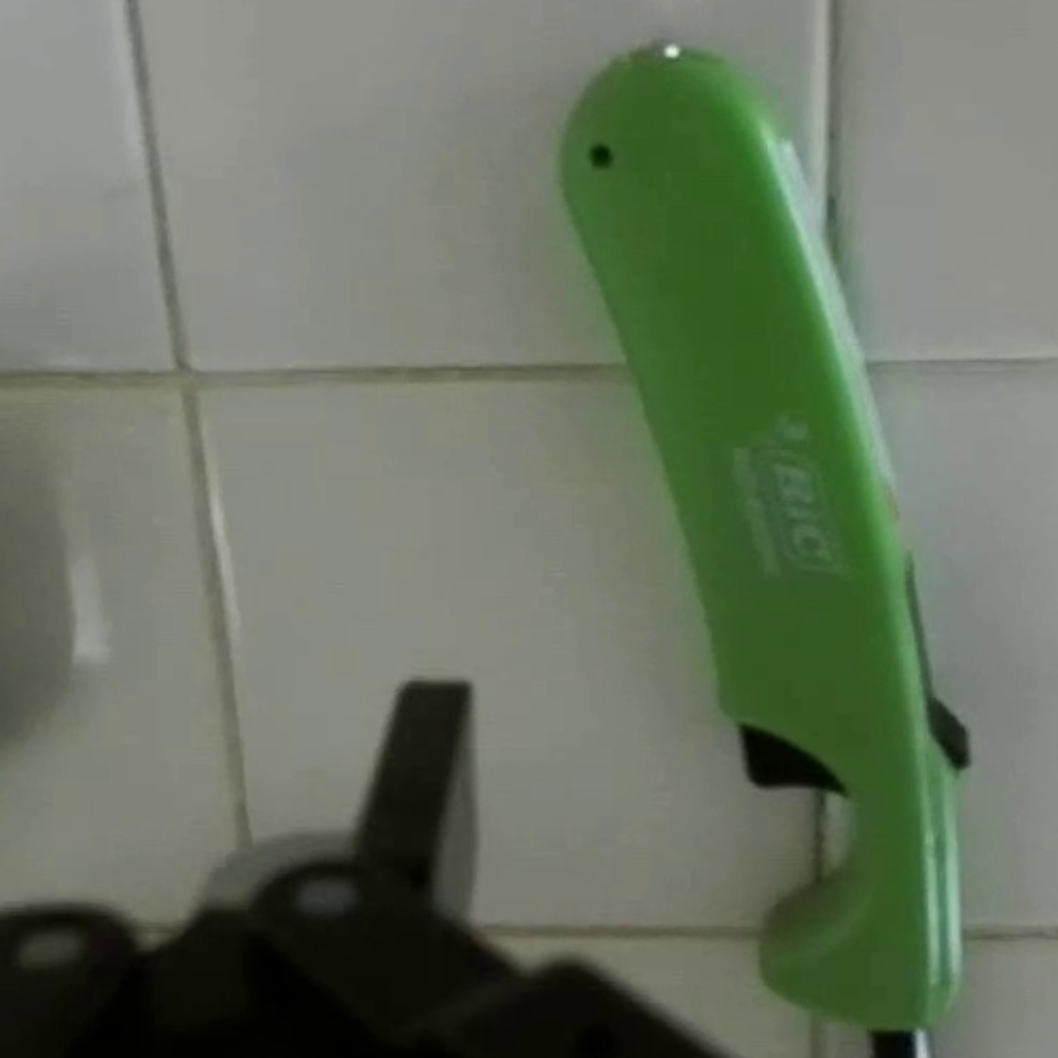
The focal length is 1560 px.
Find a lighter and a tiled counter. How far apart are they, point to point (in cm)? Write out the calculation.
Lighter: pixel (802, 565), depth ≈ 24.9 cm
Tiled counter: pixel (473, 607), depth ≈ 28.5 cm
Difference across the image ≈ 5.6 cm
Depth difference = 28.5 - 24.9 = 3.6 cm
Distance = √(difference across the image² + depth difference²) = √(5.6² + 3.6²) = 6.7 cm
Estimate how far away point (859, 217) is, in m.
0.257
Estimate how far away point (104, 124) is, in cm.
25.7
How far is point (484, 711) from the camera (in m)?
0.292
